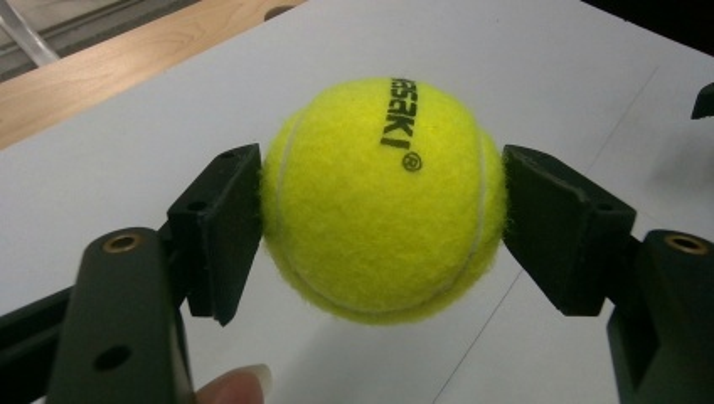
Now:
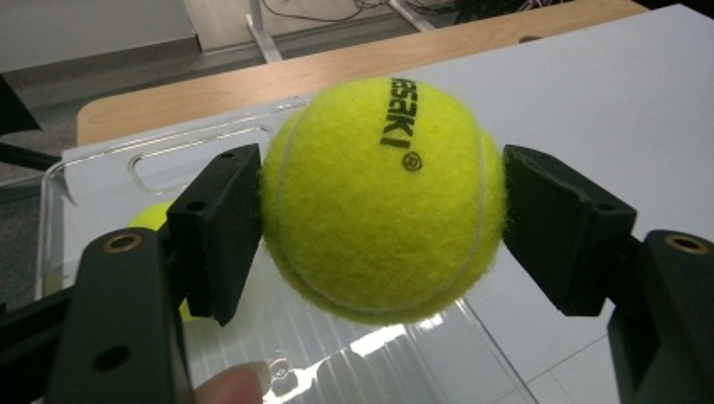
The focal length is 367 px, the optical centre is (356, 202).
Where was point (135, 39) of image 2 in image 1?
out of view
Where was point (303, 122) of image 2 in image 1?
moved
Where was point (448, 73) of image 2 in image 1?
[143, 104]
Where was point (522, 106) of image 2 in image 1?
[249, 134]
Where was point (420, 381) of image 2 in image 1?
out of view
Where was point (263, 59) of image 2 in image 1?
[34, 64]
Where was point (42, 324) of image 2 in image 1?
on the gripper
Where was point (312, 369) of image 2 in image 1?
out of view
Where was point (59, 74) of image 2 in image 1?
out of view
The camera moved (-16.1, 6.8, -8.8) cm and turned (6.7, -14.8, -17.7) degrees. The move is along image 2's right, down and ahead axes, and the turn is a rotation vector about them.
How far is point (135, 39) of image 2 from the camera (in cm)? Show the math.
Same point in image 1: out of view, so can't triangulate
Depth ≈ 152.6 cm
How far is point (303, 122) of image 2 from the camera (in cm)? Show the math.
Same point in image 1: it moved, so can't triangulate
Depth ≈ 9.4 cm
